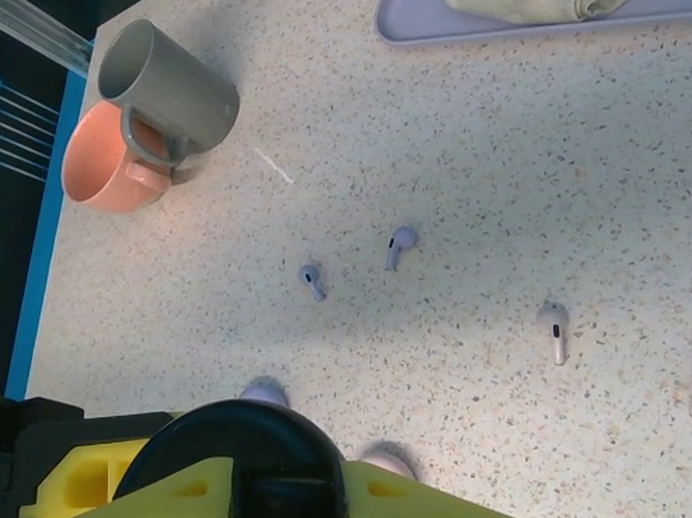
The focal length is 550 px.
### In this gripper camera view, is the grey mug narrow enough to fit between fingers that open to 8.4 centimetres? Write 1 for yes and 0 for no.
0

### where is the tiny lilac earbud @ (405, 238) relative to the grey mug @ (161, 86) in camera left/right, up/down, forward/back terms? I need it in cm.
right: 19.4; down: 14.3; back: 9.2

